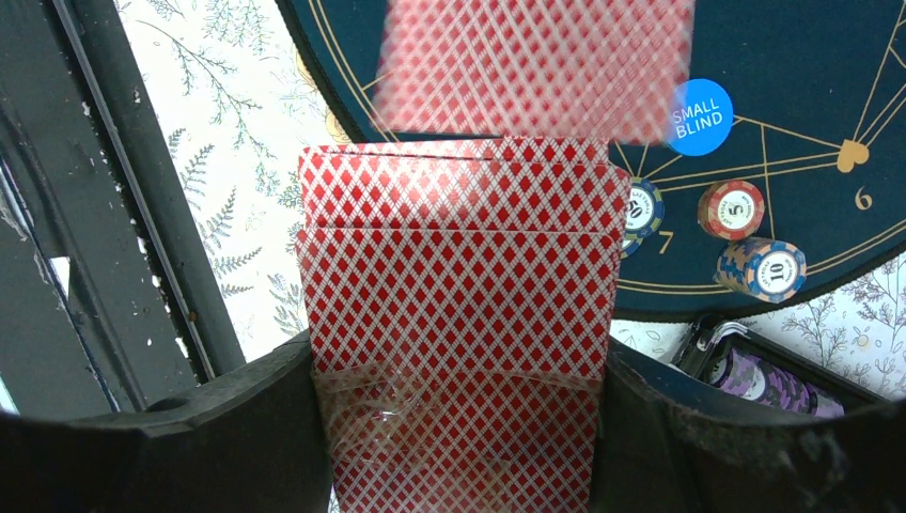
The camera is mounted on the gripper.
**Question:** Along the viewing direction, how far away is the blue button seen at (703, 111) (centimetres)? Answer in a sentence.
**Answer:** The estimated depth of the blue button seen at (703, 111) from the camera is 30.7 cm.

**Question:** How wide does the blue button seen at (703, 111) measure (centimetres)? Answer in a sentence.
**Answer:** Edge to edge, the blue button seen at (703, 111) spans 4.2 cm.

